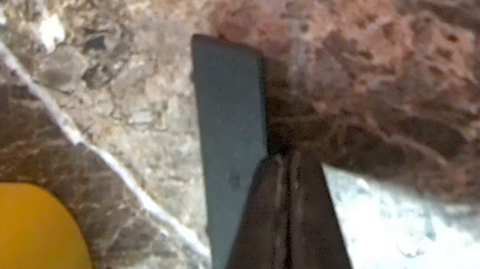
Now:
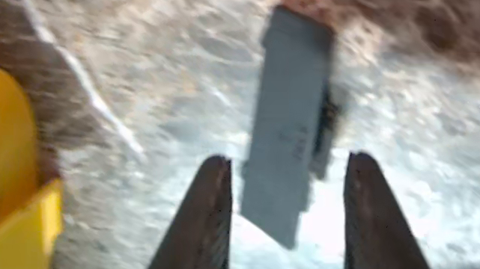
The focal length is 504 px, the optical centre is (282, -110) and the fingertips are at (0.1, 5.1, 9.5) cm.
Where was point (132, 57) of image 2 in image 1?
[173, 139]
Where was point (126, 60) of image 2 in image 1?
[167, 144]
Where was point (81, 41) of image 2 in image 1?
[113, 133]
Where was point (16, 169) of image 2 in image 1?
out of view
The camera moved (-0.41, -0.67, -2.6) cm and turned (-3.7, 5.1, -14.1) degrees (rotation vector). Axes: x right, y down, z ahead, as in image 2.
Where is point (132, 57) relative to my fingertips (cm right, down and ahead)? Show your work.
Match in image 1: (173, 139)
Lens distortion: small
With the camera's turn undone = (173, 139) rotated by (3.7, -5.1, 14.1) degrees = (75, 67)
Parallax in x = 75 − 132 = -57 px
Pixels from centre = 75 − 282 = -207 px
Depth = (focal length × move right − pixels from centre × move ahead) / parallax = (504 × (-0.41) − (-207) × (-2.6)) / (-57) = (-206.64 − 538.2) / (-57) = -744.84 / (-57) = 13.1 cm
Right of the camera ≈ -3.9 cm
Down from the camera ≈ 4.0 cm
Offset = (right, down, depth) − fingertips = (-3.9, 4.0, 13.1) − (0.1, 5.1, 9.5) = (-4.0, -1.1, 3.6) cm
Is that point where the fingertips would close? no
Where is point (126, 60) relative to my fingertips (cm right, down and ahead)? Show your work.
Match in image 1: (167, 144)
Lens distortion: small
With the camera's turn undone = (167, 144) rotated by (3.7, -5.1, 14.1) degrees = (68, 71)
Parallax in x = 68 − 126 = -58 px
Pixels from centre = 68 − 282 = -214 px
Depth = (focal length × move right − pixels from centre × move ahead) / parallax = (504 × (-0.41) − (-214) × (-2.6)) / (-58) = (-206.64 − 556.4) / (-58) = -763.04 / (-58) = 13.2 cm
Right of the camera ≈ -4.1 cm
Down from the camera ≈ 4.1 cm
Offset = (right, down, depth) − fingertips = (-4.1, 4.1, 13.2) − (0.1, 5.1, 9.5) = (-4.2, -1.0, 3.7) cm
Is that point where the fingertips would close? no
